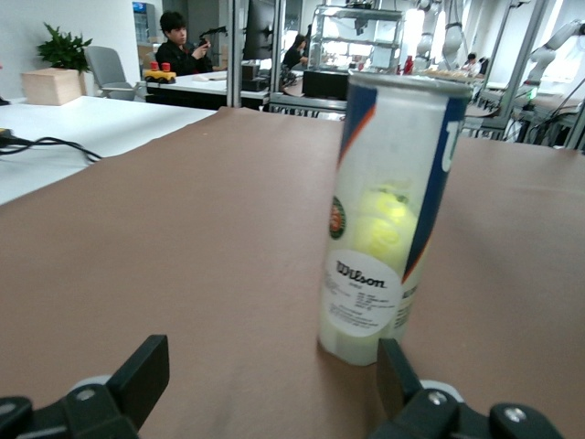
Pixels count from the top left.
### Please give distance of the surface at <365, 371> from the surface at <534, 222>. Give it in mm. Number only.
474

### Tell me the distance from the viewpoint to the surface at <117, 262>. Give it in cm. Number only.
37.8

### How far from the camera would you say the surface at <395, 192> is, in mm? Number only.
212

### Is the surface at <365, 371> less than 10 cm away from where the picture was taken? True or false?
false

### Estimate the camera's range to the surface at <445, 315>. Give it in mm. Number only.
348

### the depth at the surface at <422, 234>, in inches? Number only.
8.9

